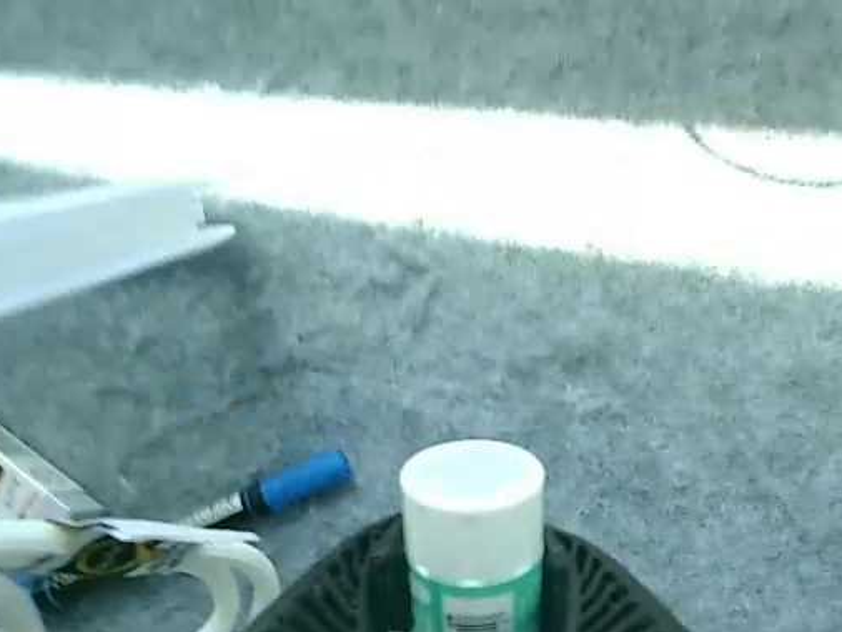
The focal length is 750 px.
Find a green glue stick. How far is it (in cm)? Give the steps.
Location: (471, 491)
Edges: (415, 619), (538, 619)
Apparent size = 538 - 415 = 123 px
Physical size: about 1.9 cm
Depth = focal length * physical size / apparent size = 750 * 1.9 / 123 = 11.6 cm
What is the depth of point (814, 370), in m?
0.221
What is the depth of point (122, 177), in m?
0.245
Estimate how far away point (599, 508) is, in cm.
22.1
